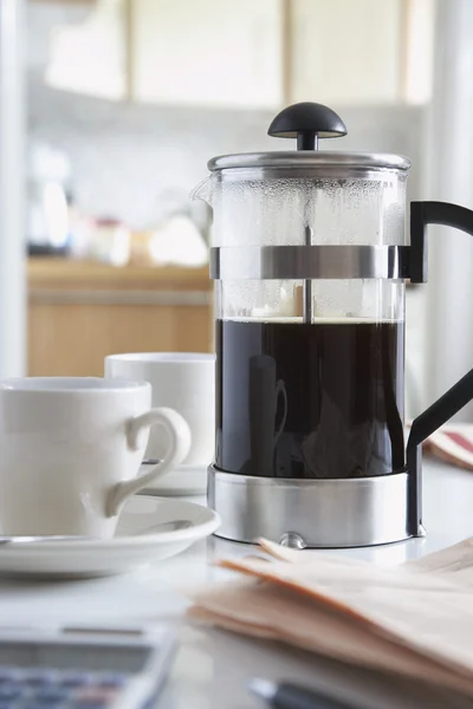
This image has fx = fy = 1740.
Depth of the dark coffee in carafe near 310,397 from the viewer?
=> The dark coffee in carafe near 310,397 sits about 35.5 in away.
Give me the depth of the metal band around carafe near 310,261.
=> 35.6 in.
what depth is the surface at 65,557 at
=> 31.5 in or so.
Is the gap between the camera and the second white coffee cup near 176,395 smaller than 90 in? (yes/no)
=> yes
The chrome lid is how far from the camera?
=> 35.4 in from the camera.
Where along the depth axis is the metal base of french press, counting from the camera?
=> 35.2 in, roughly.
